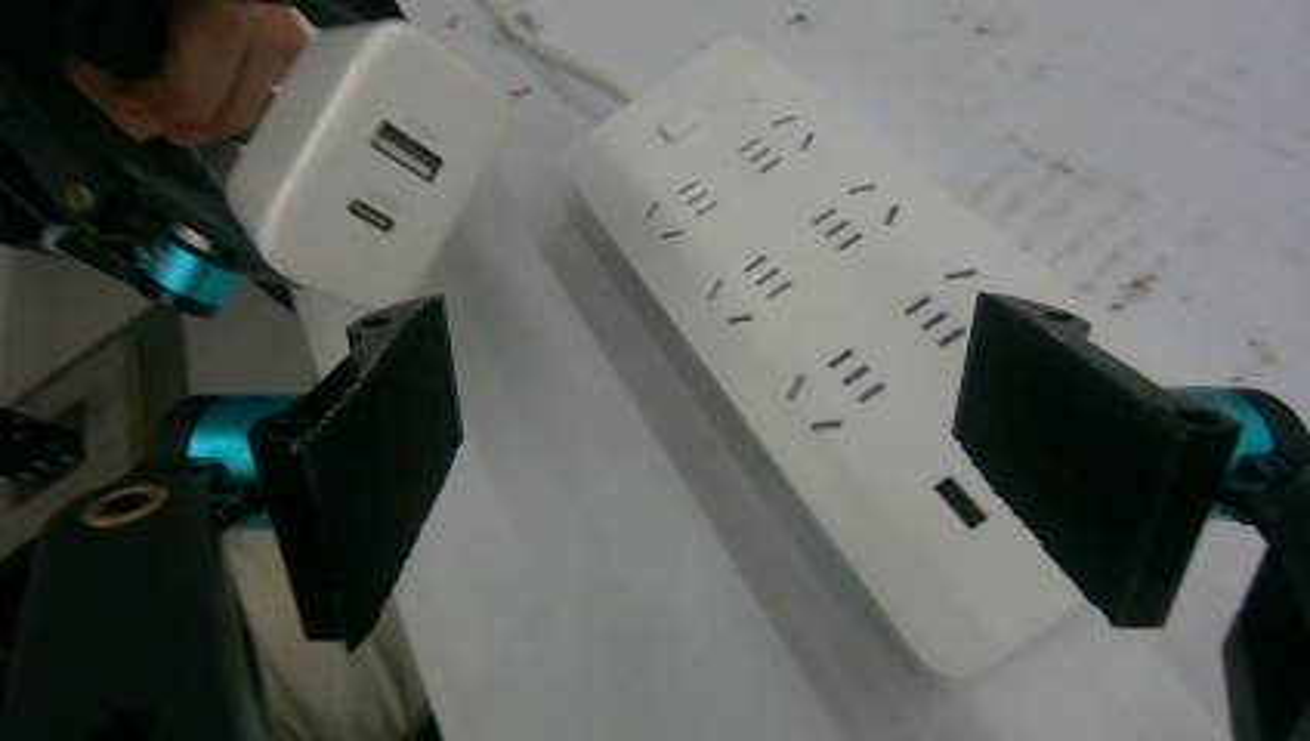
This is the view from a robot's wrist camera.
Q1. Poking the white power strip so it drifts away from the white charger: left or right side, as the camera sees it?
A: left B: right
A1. A

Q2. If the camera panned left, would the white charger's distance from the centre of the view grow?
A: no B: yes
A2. A

